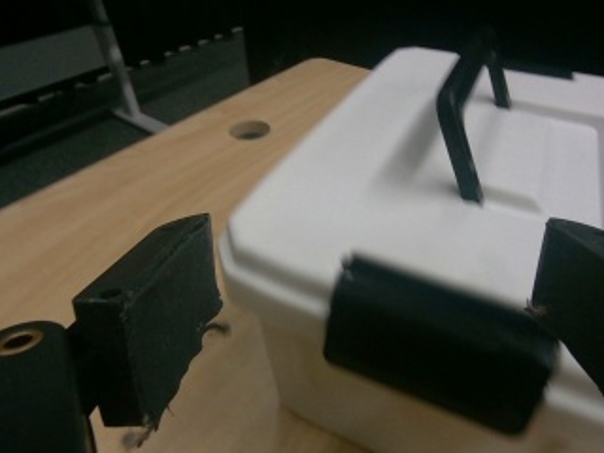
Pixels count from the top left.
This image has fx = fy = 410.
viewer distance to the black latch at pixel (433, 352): 12.2 cm
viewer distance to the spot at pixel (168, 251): 8.1 cm
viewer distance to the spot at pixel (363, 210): 16.3 cm
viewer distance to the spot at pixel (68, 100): 204.5 cm
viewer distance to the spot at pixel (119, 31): 215.6 cm
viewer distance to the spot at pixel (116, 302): 6.5 cm
